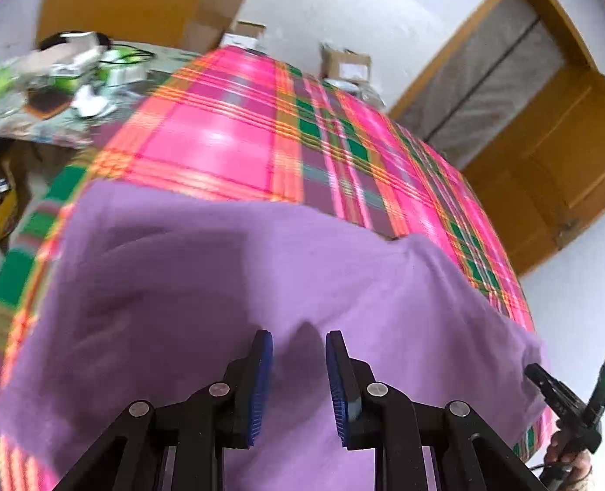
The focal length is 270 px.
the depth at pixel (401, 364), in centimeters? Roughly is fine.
17 cm.
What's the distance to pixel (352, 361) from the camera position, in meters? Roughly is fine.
0.09 m.
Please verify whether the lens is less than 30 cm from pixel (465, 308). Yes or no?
Yes.
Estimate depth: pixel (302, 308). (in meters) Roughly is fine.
0.15 m.
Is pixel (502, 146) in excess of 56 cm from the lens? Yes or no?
Yes.
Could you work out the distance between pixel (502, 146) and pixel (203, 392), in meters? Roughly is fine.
2.08 m.
